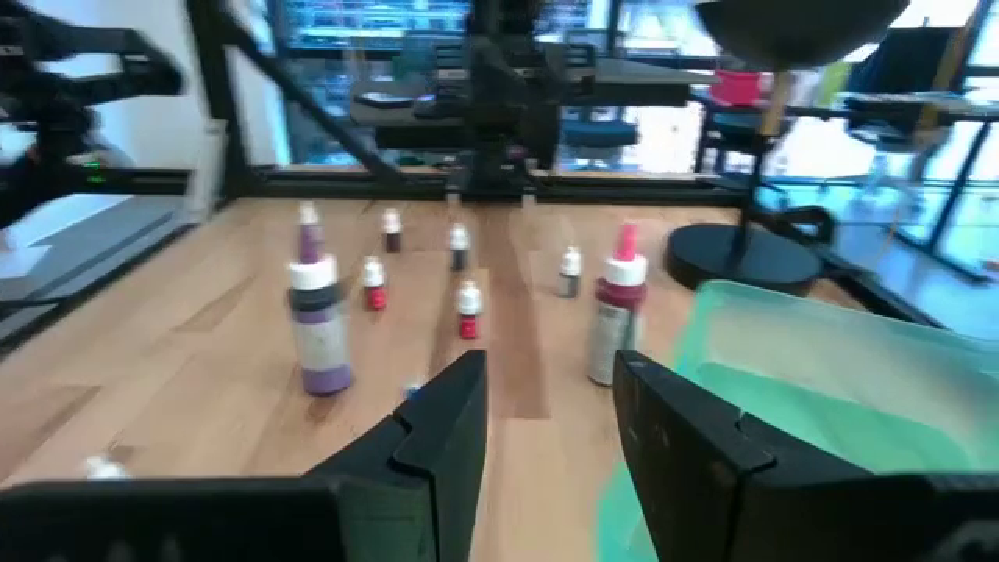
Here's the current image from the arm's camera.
Input: Suppose a check flags an error unless the small whitish cap @ [470, 295] sits right of the gripper from the camera's view. Would the check pass?
A. no
B. yes
Output: A
Input: If the small bottle @ [626, 266] is going to bump into the small whitish cap @ [470, 295] by moving sideways, it has to move which way in the picture, left or right?
A. left
B. right
Output: A
